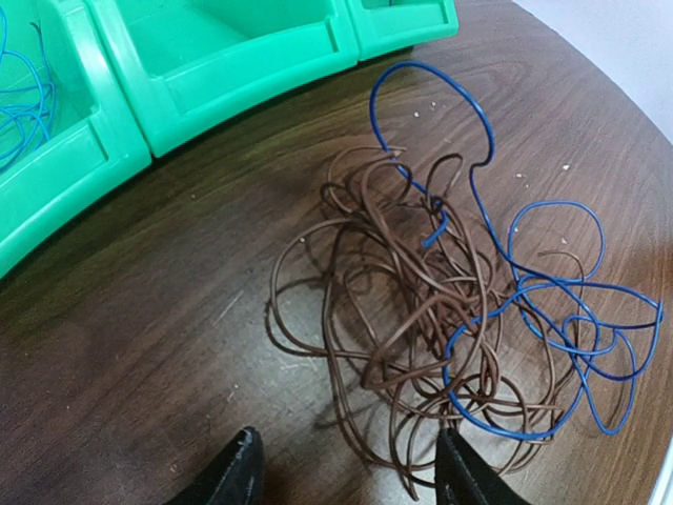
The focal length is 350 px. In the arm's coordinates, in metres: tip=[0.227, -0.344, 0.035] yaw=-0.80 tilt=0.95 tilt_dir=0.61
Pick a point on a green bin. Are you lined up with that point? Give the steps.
Green bin: at (195, 62)
Spot straight below the gripper: (334, 445)
Gap right in the picture ≈ -0.070 m
Gap up in the picture ≈ 0.128 m
Picture right, in the arm's axes = (cos(yaw), sin(yaw)) = (cos(-0.80), sin(-0.80)) = (0.697, -0.717)
Picture up, in the arm's axes = (-sin(yaw), cos(yaw)) = (0.717, 0.697)
Move = gap right × picture right + gap up × picture up = -0.070 × (0.697, -0.717) + 0.128 × (0.717, 0.697) = (0.043, 0.139) m
Target = tip + move = (0.227, -0.344) + (0.043, 0.139) = (0.270, -0.205) m
Distance to move = √(0.043² + 0.139²) = 0.145 m
Lined up (within 0.02 m)? 0.145 ≥ 0.02, so no
